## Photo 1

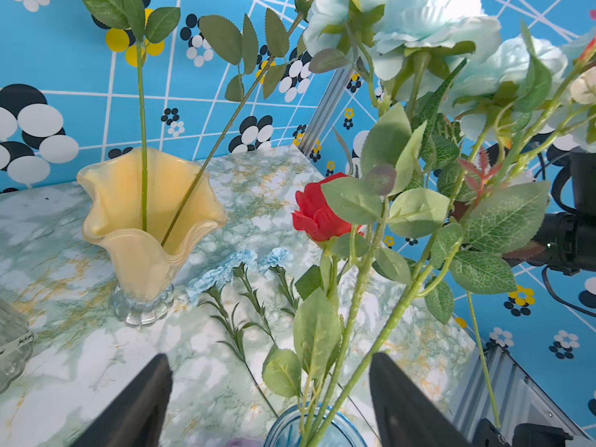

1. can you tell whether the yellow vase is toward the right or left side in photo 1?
left
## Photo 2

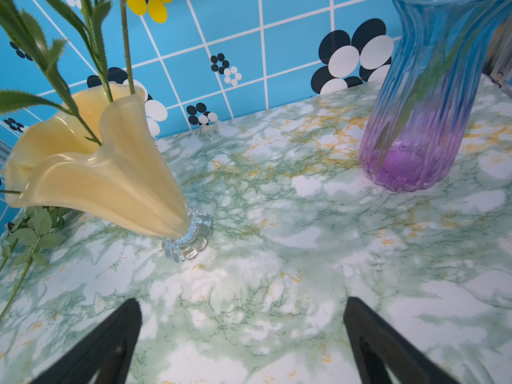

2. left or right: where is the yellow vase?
left
